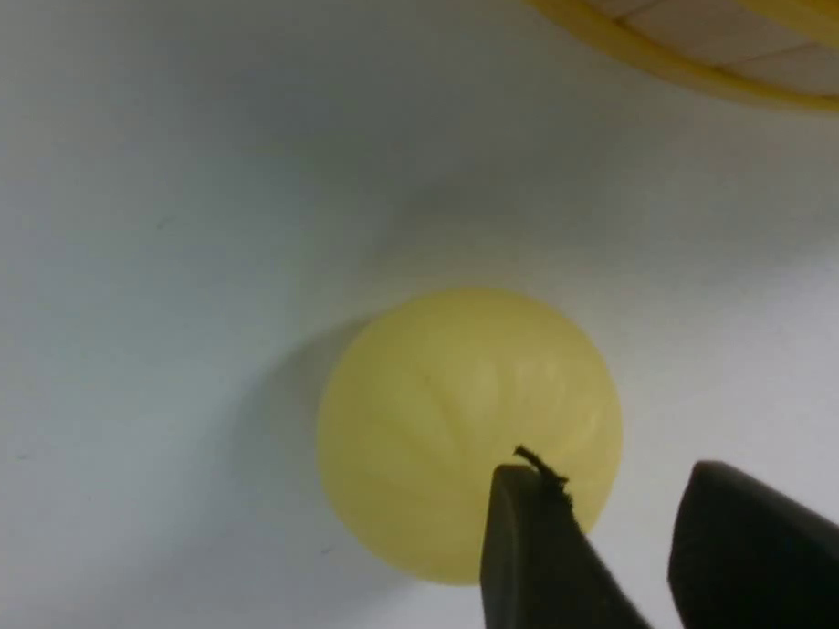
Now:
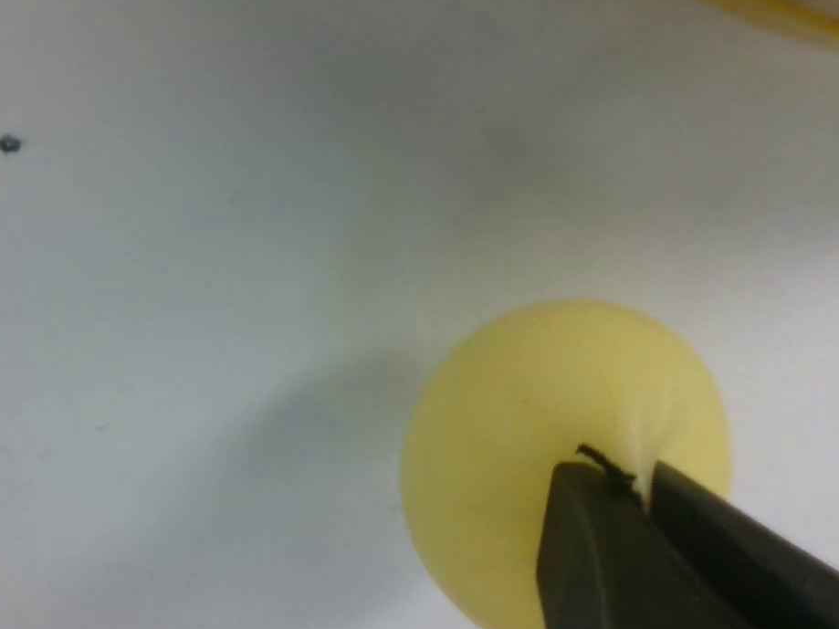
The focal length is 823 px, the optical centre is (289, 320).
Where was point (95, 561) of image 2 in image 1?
[17, 597]
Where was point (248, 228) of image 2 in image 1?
[181, 258]
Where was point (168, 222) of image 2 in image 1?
[101, 249]
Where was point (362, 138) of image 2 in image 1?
[294, 173]
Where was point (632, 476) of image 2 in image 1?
on the gripper
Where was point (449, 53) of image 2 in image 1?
[378, 94]
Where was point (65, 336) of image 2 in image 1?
out of view
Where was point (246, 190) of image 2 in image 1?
[179, 220]
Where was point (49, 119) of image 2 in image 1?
out of view
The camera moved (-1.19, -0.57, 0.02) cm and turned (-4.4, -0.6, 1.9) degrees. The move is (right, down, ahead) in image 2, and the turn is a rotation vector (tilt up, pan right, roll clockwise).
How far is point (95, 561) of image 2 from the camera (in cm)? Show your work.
Match in image 1: (17, 597)
Lens distortion: small
Without the rotation = (17, 597) rotated by (4.4, 0.6, -1.9) degrees = (41, 536)
Shift in x = 41 - 95 = -54 px
Pixels from centre = 41 - 289 = -248 px
Depth = (focal length · move right - pixels from centre · move ahead) / shift = (823 · (-1.19) - (-248) · 0.02) / (-54) = (-979.37 - (-4.96)) / (-54) = -974.41 / (-54) = 18.0 cm
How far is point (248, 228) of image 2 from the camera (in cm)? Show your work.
Match in image 1: (181, 258)
Lens distortion: small
Without the rotation = (181, 258) rotated by (4.4, 0.6, -1.9) degrees = (186, 198)
Shift in x = 186 - 248 = -62 px
Pixels from centre = 186 - 289 = -103 px
Depth = (focal length · move right - pixels from centre · move ahead) / shift = (823 · (-1.19) - (-103) · 0.02) / (-62) = (-979.37 - (-2.06)) / (-62) = -977.31 / (-62) = 15.8 cm
